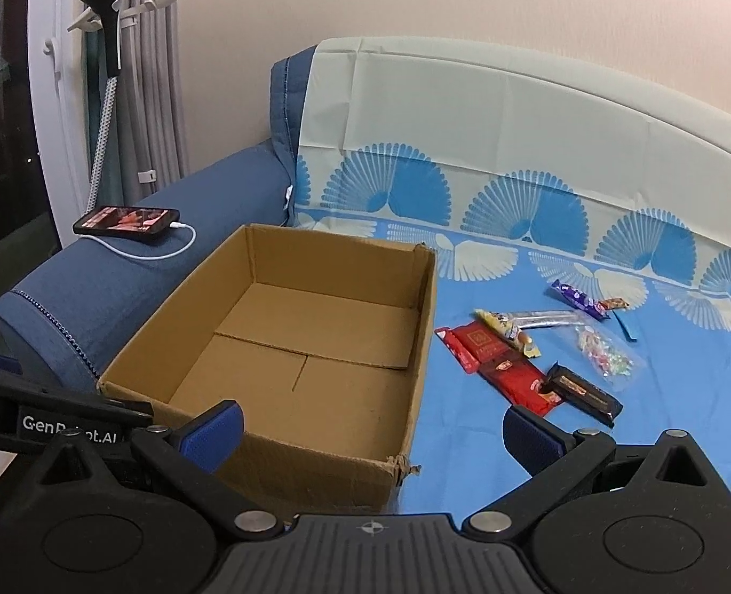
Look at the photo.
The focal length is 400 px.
**Question:** camera to the surface at (562,220) distance pls
Answer in millimeters. Format: JSON
**Answer:** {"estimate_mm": 748}

**Question:** quick check: the surface at (159,25) or the surface at (516,74) closer to cam? Format: JSON
**Answer:** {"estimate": "surface at (516,74)"}

**Question:** Camera-wise, the surface at (507,269) or the surface at (170,303), which is closer? Format: JSON
**Answer:** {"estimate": "surface at (170,303)"}

**Question:** Compute the depth of the surface at (233,173) in camera coordinates. Answer in millimeters. Format: JSON
**Answer:** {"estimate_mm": 710}

**Question:** 1300 millimetres: is the surface at (660,111) farther than that from the camera? Format: JSON
**Answer:** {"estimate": false}

